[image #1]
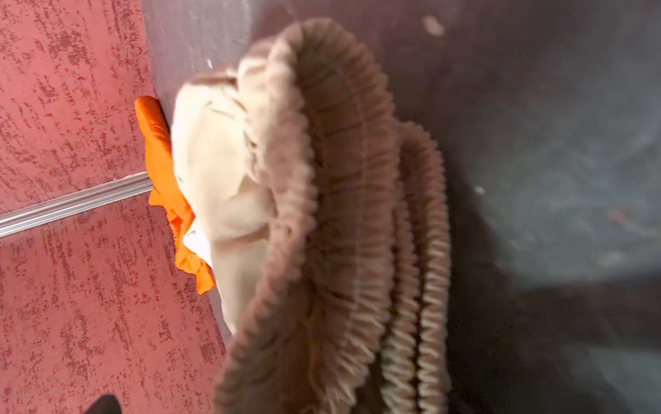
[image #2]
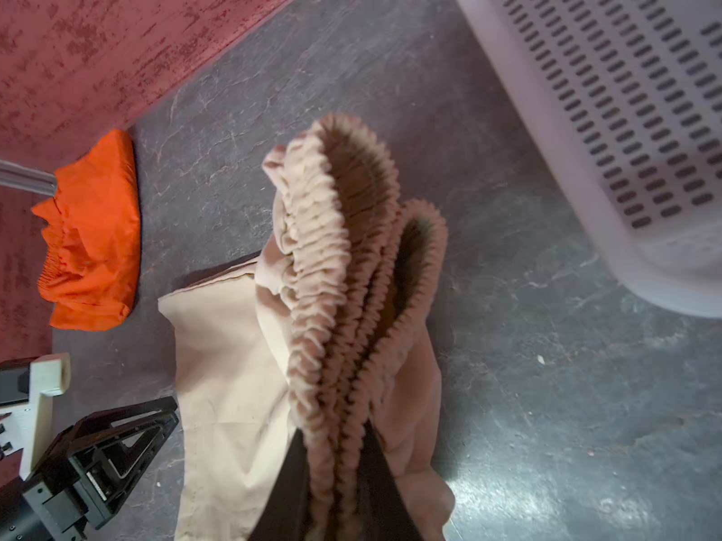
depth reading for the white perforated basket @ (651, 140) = 232 millimetres
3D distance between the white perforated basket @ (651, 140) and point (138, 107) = 683 millimetres
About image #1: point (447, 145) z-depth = 110 millimetres
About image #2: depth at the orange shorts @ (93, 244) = 499 millimetres
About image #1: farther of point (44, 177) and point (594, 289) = Point (44, 177)
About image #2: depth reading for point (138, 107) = 502 millimetres
